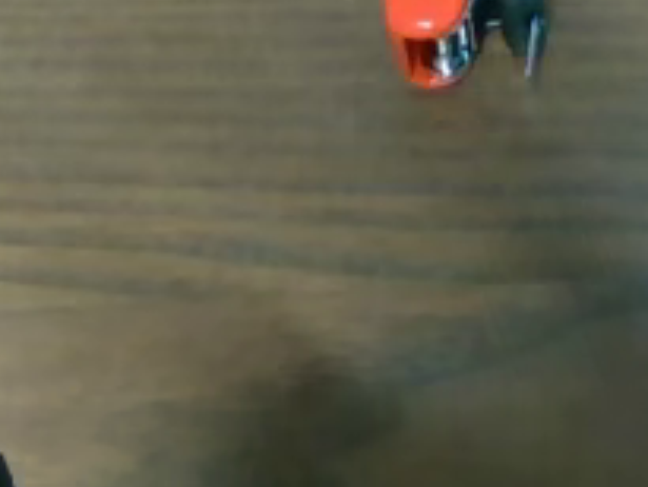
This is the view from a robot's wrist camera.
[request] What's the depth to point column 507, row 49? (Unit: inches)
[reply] 7.9 inches
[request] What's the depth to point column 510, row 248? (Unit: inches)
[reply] 7.3 inches
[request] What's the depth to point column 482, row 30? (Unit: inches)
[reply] 7.8 inches
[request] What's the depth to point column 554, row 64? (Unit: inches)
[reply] 7.8 inches
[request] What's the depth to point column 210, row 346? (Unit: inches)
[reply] 7.6 inches
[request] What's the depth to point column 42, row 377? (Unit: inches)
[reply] 7.8 inches
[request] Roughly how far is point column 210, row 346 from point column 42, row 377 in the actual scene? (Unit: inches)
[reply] 1.2 inches
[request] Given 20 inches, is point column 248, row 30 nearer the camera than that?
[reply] yes
